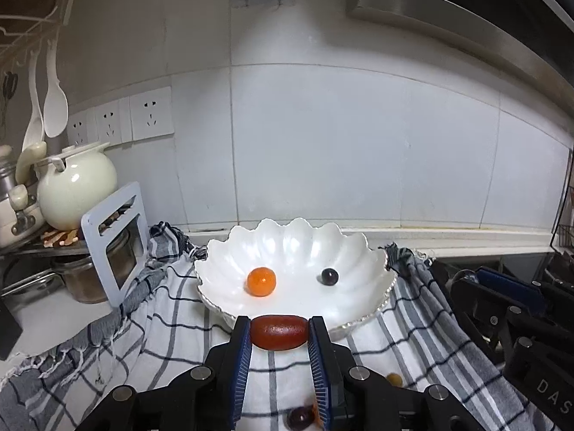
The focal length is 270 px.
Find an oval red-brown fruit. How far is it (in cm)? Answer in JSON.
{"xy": [271, 331], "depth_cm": 11.3}
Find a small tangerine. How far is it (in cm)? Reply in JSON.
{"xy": [261, 279], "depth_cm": 38.6}
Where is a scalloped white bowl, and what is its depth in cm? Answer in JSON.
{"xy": [297, 249], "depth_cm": 48.2}
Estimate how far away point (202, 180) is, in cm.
46.5
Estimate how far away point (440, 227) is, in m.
0.53
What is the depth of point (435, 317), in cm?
31.6
